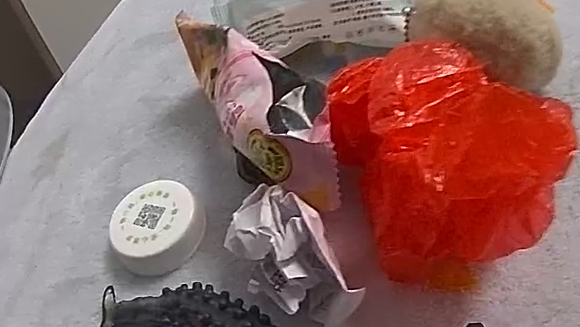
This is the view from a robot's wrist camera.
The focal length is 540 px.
**Which side of the white round cap at (160, 220) do I nudge, right or left, so it ends up farther from the middle of the image?**
right

**In standard image coordinates, is the x value of the white round cap at (160, 220) less than half the image width?**
yes

